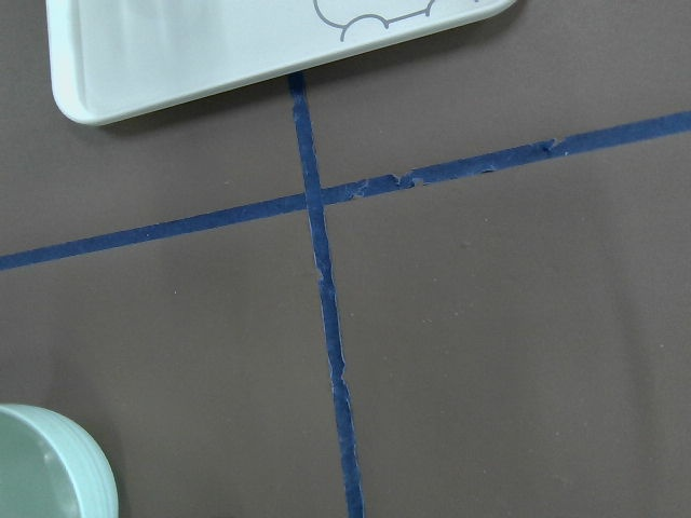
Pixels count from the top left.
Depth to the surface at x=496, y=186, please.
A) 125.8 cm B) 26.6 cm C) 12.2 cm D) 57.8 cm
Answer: B) 26.6 cm
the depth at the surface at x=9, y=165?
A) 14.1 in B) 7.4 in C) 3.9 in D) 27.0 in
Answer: A) 14.1 in
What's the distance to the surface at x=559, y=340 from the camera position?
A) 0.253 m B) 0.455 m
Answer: A) 0.253 m
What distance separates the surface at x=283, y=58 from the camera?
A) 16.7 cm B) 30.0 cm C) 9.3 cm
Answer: B) 30.0 cm
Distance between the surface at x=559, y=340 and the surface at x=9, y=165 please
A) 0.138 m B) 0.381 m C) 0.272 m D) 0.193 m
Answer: B) 0.381 m
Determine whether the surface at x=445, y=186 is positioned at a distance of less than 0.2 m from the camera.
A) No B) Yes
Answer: A) No
